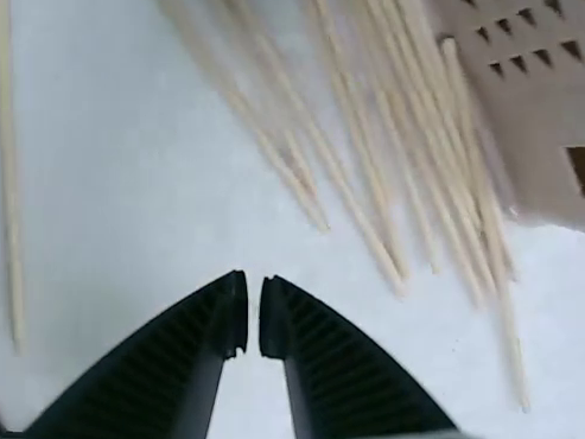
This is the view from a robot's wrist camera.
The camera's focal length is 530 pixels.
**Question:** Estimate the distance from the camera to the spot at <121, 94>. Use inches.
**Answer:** About 9.3in.

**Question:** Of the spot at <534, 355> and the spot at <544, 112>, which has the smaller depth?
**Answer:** The spot at <544, 112>.

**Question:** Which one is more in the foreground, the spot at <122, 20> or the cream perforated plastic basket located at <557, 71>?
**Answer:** The cream perforated plastic basket located at <557, 71>.

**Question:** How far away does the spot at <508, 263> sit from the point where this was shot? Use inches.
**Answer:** About 10.9in.

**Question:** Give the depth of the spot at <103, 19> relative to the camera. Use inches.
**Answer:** About 9.2in.

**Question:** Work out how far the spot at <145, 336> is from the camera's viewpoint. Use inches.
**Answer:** About 4.3in.

